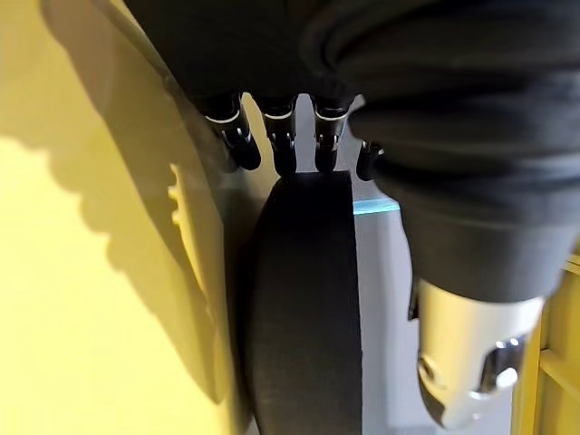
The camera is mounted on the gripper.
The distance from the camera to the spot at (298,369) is 12cm.
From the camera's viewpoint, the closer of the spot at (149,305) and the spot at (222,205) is the spot at (149,305).
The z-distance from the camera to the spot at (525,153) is 5cm.
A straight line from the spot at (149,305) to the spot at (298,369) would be 7cm long.
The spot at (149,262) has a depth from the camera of 9cm.
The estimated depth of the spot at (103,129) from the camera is 7cm.
